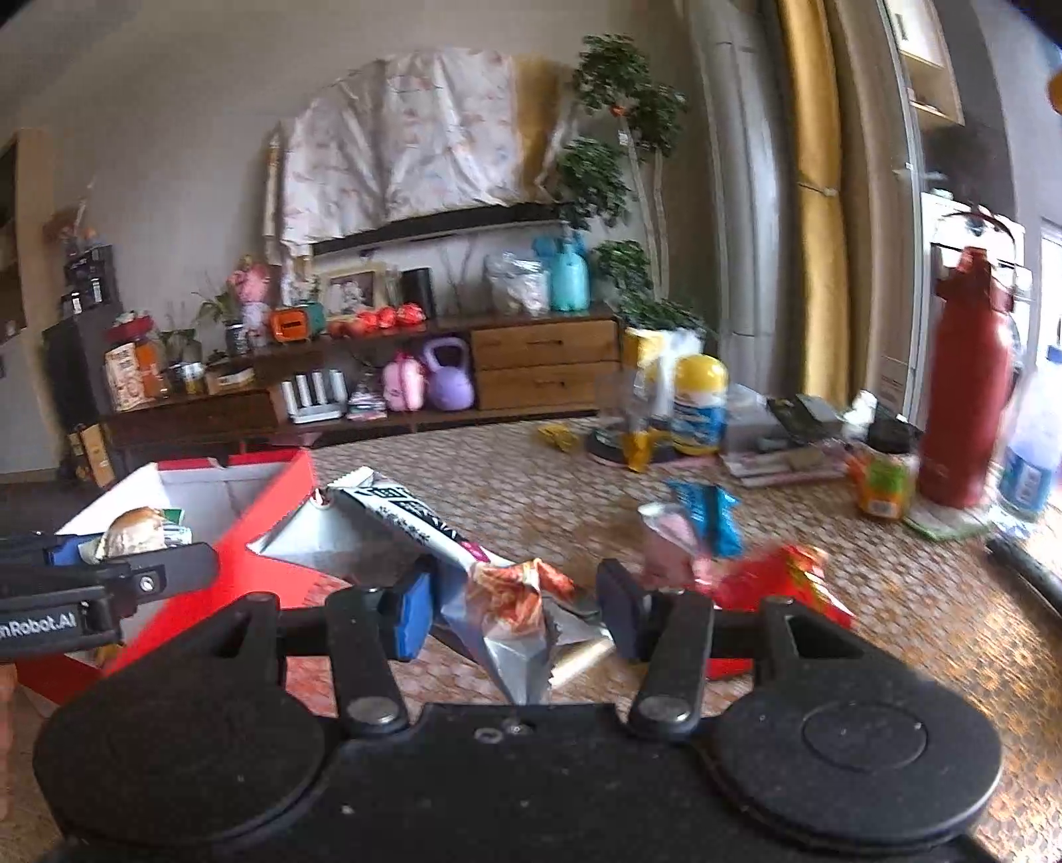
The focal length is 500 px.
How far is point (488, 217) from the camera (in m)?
1.713
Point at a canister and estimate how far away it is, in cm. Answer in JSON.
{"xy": [697, 405], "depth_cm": 51.7}
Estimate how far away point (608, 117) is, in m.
1.474
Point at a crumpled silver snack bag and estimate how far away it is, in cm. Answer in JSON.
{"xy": [425, 545], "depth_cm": 13.8}
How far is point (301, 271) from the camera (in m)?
1.781
